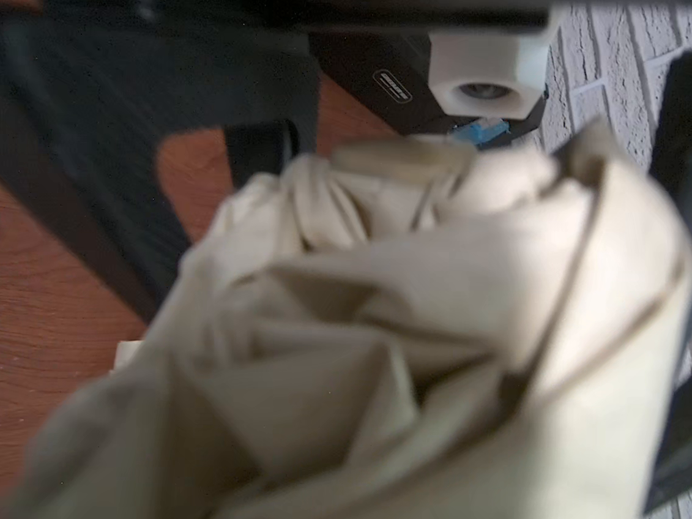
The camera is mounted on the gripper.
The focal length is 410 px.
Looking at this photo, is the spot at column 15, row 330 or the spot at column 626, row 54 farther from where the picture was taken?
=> That would be the spot at column 626, row 54.
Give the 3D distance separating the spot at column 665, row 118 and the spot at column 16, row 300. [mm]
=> I'd say 308 millimeters.
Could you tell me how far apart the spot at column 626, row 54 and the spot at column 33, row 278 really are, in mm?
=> It's about 673 millimeters.
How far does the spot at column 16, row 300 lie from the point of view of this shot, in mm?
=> That's 259 millimeters.
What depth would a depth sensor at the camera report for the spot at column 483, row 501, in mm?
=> Close to 49 millimeters.
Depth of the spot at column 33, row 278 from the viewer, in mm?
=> Its depth is about 266 millimeters.
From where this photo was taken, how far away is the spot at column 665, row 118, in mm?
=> Estimated at 61 millimeters.
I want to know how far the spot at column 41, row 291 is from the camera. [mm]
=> The depth is 268 millimeters.
